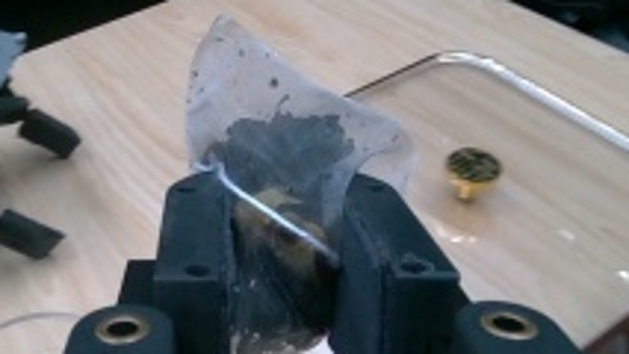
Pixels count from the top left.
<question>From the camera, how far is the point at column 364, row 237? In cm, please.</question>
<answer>It's roughly 8.8 centimetres from the lens.</answer>
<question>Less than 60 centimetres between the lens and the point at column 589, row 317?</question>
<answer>yes</answer>
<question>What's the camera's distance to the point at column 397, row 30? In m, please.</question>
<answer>About 0.574 metres from the camera.</answer>
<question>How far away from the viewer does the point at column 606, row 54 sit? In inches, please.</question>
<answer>Roughly 21.7 inches from the viewpoint.</answer>
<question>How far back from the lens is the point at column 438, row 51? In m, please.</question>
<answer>It's 0.551 metres away.</answer>
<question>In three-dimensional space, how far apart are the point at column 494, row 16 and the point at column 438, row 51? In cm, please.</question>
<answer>About 8.1 centimetres, straight-line.</answer>
